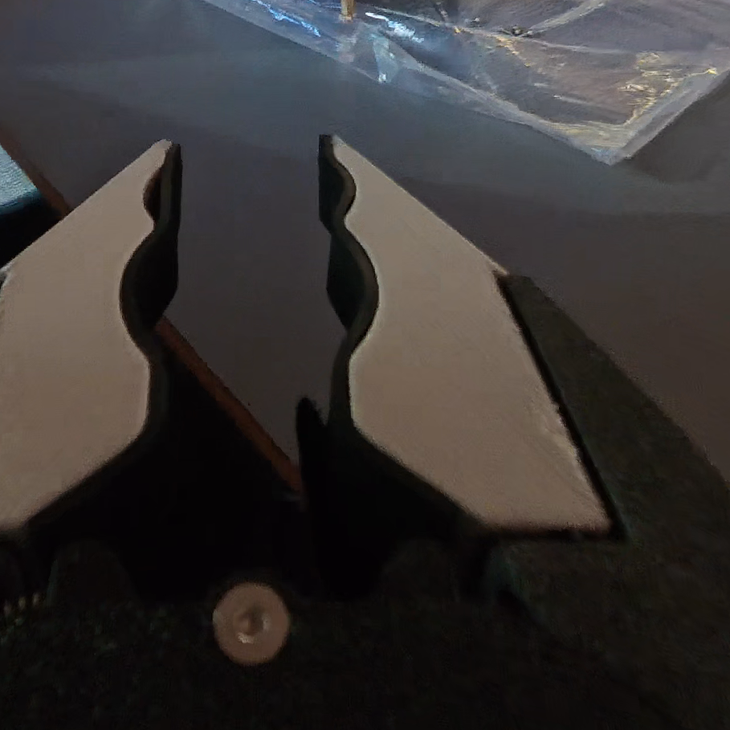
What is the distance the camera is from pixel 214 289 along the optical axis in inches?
8.37

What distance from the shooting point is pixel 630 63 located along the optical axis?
0.859ft

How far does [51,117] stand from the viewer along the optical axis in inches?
10.02

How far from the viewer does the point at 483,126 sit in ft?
0.81

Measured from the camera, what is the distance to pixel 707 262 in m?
0.22

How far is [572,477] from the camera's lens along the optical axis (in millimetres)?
76

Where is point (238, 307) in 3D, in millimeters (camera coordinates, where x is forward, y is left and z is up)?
(210, 43, 22)

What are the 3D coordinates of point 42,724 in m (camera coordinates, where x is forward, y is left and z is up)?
(0.050, 0.024, -0.024)

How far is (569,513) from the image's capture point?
73mm

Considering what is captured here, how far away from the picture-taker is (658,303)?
8.31 inches

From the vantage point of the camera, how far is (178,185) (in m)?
0.12
